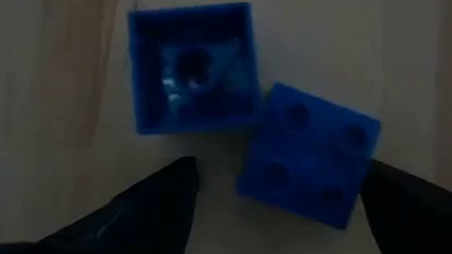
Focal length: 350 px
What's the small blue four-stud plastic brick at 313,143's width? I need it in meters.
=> 0.030 meters
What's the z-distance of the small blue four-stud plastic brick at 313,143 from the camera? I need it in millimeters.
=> 92 millimeters
